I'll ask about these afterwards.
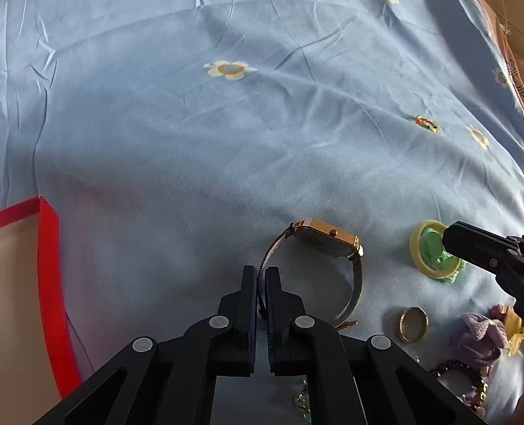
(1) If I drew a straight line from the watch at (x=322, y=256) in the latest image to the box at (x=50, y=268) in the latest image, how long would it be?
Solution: approx 0.159 meters
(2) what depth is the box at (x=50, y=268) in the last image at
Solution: 0.100 meters, roughly.
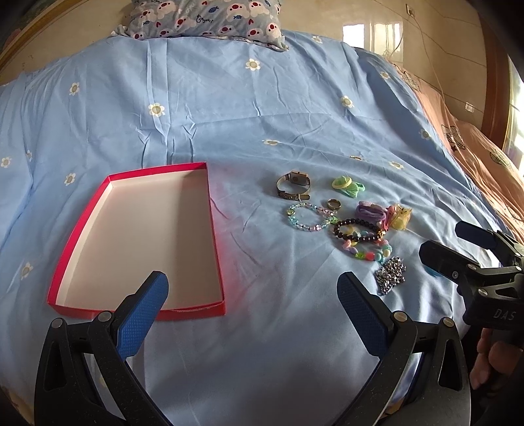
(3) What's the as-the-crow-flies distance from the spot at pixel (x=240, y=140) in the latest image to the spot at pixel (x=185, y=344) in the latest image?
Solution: That's roughly 0.464 meters.
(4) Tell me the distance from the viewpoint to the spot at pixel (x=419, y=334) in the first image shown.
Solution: That's 0.115 meters.
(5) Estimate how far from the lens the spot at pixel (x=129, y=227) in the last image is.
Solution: The spot at pixel (x=129, y=227) in the last image sits about 0.259 meters away.
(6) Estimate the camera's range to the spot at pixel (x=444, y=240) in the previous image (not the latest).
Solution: About 0.123 meters.
